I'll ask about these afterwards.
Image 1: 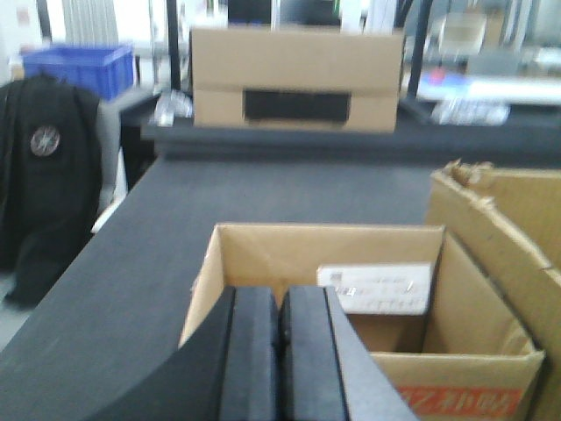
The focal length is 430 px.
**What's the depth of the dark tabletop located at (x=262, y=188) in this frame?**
84 centimeters

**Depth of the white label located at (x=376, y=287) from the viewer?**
35 centimeters

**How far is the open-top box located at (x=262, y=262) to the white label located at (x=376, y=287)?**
10 centimeters

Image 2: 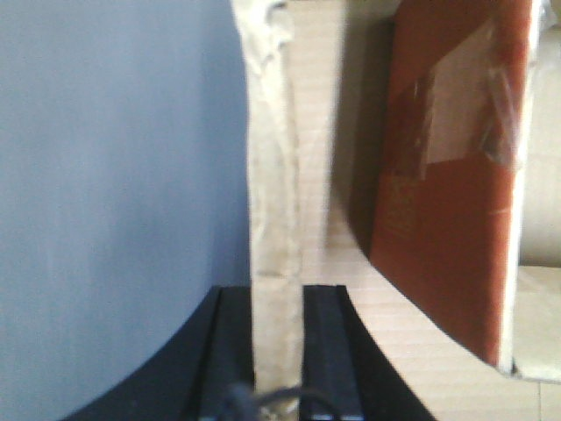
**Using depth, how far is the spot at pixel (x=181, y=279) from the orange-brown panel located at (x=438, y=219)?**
25 centimeters

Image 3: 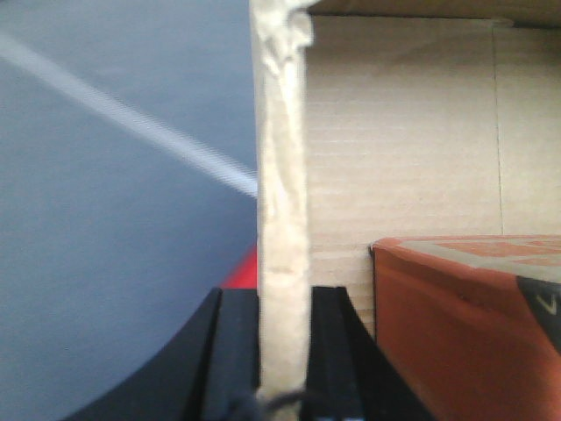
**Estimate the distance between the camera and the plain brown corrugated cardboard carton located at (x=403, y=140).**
27 centimeters

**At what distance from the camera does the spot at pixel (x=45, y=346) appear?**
50 centimeters

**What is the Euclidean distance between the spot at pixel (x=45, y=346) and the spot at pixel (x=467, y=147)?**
49 centimeters

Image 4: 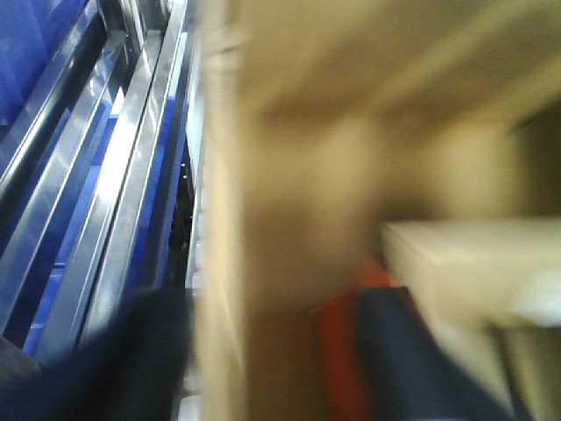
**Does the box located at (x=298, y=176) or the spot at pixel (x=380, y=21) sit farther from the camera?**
the box located at (x=298, y=176)

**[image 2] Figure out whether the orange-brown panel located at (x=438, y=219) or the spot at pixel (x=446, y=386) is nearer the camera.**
the orange-brown panel located at (x=438, y=219)

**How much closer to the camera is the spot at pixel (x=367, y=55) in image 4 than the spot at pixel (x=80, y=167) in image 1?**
90 centimeters

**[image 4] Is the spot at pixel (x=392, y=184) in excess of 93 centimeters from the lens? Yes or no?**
no

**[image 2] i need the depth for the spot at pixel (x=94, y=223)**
36 centimeters

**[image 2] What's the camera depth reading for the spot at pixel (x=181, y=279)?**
35 centimeters

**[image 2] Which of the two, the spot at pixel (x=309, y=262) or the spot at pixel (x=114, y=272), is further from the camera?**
the spot at pixel (x=114, y=272)

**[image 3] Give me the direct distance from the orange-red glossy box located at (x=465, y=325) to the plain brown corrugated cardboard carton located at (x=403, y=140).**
14 centimeters

